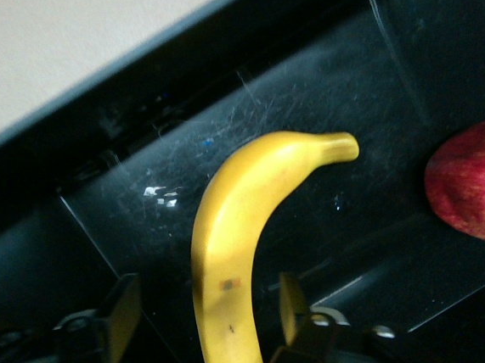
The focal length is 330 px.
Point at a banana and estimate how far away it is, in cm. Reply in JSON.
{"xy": [237, 236], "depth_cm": 16.2}
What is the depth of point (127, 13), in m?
0.197
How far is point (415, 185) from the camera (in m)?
0.219
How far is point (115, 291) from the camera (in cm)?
13.7
